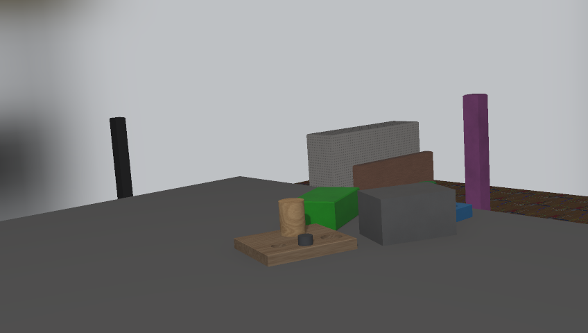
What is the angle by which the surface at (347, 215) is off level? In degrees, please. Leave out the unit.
90
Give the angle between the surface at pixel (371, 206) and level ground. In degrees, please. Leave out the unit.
90
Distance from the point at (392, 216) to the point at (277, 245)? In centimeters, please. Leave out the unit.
11.9
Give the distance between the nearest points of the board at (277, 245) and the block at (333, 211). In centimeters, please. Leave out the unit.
1.0
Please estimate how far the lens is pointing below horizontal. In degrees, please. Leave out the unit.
8
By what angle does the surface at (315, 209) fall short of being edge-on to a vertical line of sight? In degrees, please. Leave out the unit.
0
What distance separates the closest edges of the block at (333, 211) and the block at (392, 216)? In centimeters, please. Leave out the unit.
3.0
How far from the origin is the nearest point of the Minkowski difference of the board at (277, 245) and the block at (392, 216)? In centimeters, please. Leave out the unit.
2.6
